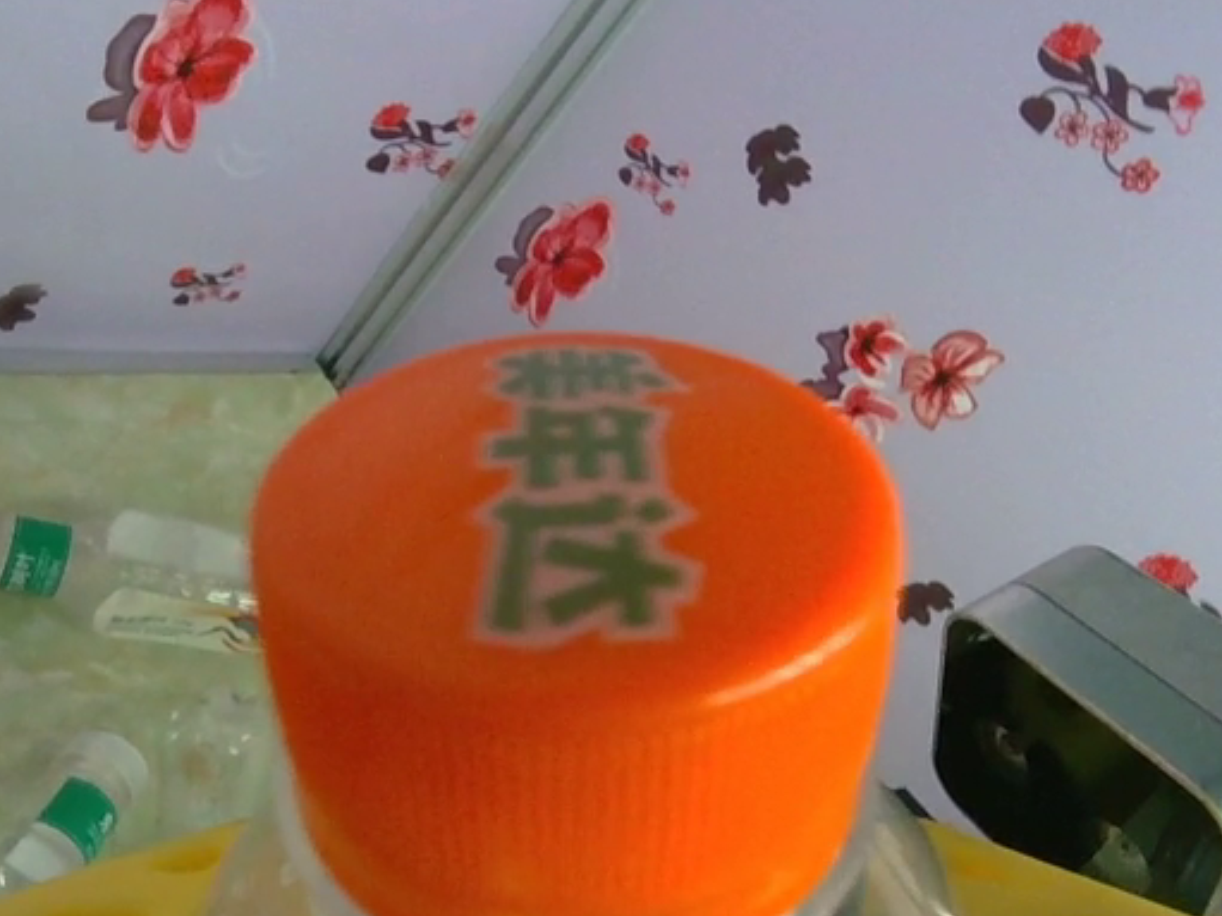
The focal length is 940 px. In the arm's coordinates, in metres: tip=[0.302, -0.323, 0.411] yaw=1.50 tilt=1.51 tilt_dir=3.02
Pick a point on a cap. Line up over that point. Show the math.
Cap: pixel (577, 642)
Where the gripper would land: below the picture
Error right in the picture ≈ -0.027 m
Error up in the picture ≈ -0.022 m (as if seen from straight overhead; perspective puts the point's pixel above the landing spot)
Picture right, in the arm's axes = (cos(yaw), sin(yaw)) = (cos(1.50), sin(1.50)) = (0.071, 0.997)
Picture up, in the arm's axes = (-sin(yaw), cos(yaw)) = (-0.997, 0.071)
Move = error right × picture right + error up × picture up = -0.027 × (0.071, 0.997) + (-0.022) × (-0.997, 0.071) = (0.020, -0.028) m
Target = tip + move = (0.302, -0.323) + (0.020, -0.028) = (0.322, -0.351) m
Length of the move = √(0.020² + (-0.028)²) = 0.034 m
Lined up before moving (within 0.02 m)? 0.034 ≥ 0.02, so no
